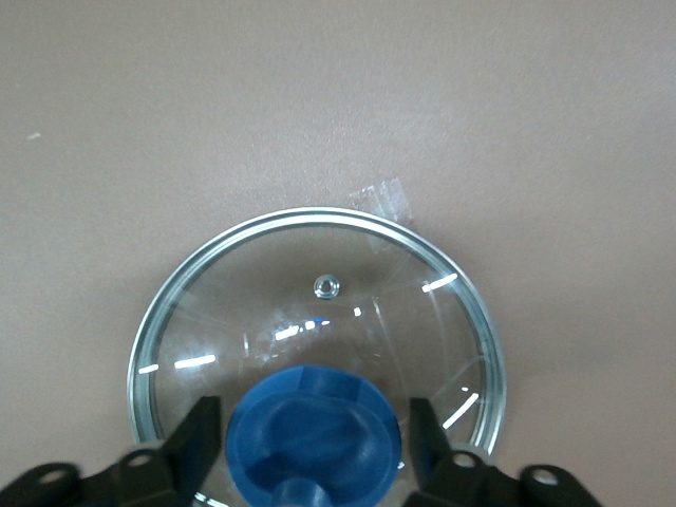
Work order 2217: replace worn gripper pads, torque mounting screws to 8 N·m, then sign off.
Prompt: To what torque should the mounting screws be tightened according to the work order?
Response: 8 N·m

Prompt: What's the depth to the lid at x=317, y=286? Roughly is fine.
Response: 185 millimeters

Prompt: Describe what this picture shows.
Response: A clear glass lid with a blue knob rests on a plain beige-grey surface, with two black gripper fingers on either side of the knob.

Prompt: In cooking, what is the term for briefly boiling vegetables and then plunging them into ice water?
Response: Blanching

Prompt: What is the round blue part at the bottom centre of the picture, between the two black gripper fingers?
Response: A knob or handle

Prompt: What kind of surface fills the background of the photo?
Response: A plain beige-grey surface

